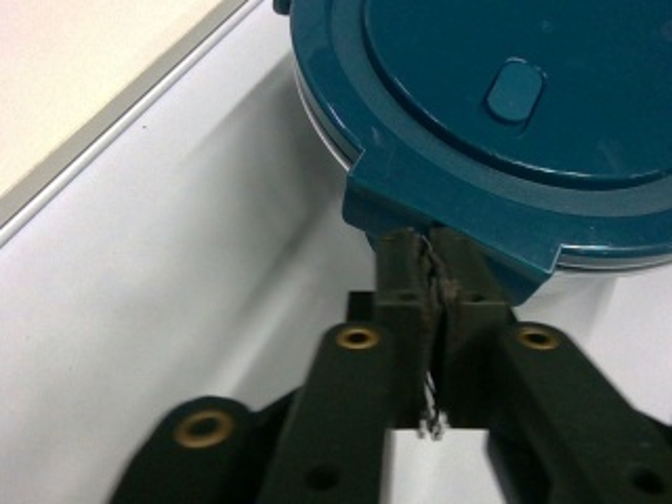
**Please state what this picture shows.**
The picture shows a black robotic gripper positioned at the edge of a round container with a dark teal lid, on a white surface.

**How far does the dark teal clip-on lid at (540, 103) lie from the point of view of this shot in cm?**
About 11.3 cm from the camera.

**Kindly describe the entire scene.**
A round container with a dark teal lid and a protruding side flap rests on a white surface, partly outside the frame. A black gripper with brass-coloured rings extends from the bottom towards the flap. In the upper left corner, a pale cream surface with a light grey edge is visible.

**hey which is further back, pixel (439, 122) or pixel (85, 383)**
Farther: pixel (85, 383)

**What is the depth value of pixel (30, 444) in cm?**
The camera is 13.6 cm from pixel (30, 444).

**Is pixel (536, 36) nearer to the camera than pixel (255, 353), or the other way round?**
Pixel (536, 36), it seems.

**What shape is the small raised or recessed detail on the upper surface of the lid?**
It is a small rounded oblong.

